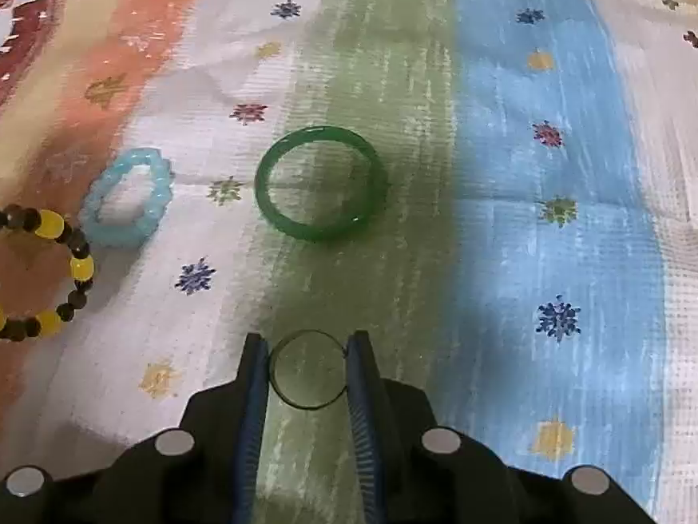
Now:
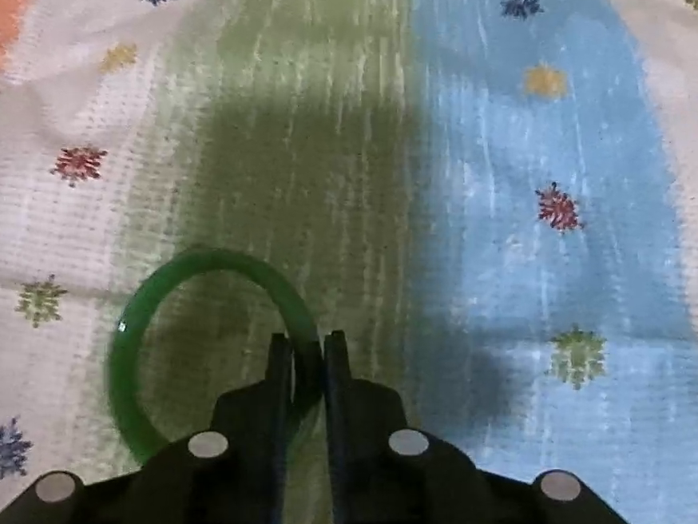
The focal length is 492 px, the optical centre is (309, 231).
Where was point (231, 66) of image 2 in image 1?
[343, 56]
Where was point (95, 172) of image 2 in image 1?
[261, 117]
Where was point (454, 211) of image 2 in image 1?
[481, 134]
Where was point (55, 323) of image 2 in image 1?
[236, 199]
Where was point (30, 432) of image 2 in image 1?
[215, 262]
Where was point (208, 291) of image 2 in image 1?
[336, 176]
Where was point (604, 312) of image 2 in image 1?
[575, 187]
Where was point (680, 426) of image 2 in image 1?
[638, 262]
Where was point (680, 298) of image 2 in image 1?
[637, 188]
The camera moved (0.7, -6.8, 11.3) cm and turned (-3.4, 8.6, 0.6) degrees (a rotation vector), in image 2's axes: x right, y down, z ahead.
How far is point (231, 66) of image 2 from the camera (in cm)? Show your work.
Same point in image 1: (343, 56)
Lens distortion: too large to triangulate
Depth ≈ 20.3 cm
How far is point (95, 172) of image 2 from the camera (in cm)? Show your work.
Same point in image 1: (261, 117)
Lens distortion: too large to triangulate
Depth ≈ 18.4 cm
